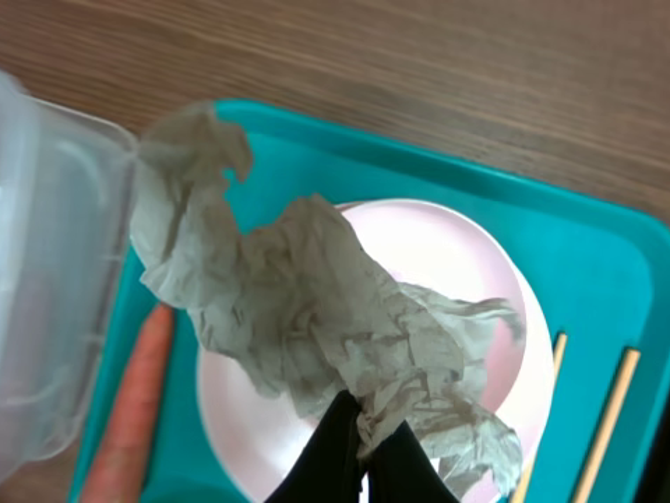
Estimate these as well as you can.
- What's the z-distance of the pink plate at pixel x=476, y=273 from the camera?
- 8.0 inches
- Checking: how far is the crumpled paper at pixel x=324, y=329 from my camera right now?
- 4.3 inches
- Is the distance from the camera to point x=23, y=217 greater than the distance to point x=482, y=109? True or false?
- false
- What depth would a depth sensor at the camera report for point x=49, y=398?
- 10.3 inches
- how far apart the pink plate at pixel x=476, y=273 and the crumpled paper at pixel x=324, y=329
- 4.5 inches
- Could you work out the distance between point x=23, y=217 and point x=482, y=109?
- 8.5 inches
